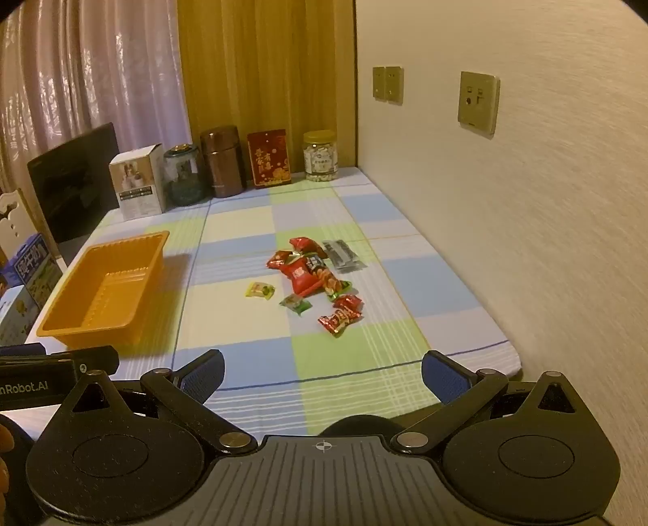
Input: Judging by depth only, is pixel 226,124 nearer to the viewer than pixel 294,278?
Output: no
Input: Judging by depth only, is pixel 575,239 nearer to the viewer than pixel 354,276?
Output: yes
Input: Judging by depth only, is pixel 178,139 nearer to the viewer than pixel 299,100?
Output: no
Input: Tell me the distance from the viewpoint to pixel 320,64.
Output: 71.9 centimetres
